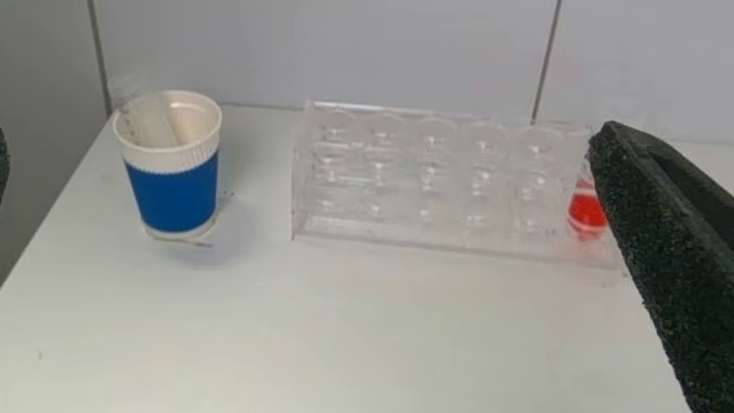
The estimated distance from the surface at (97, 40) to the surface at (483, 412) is 0.51 m.
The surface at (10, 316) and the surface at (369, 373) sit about 0.25 m from each other.
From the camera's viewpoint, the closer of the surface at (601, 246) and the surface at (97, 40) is the surface at (601, 246).
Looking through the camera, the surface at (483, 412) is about 0.46 m away.
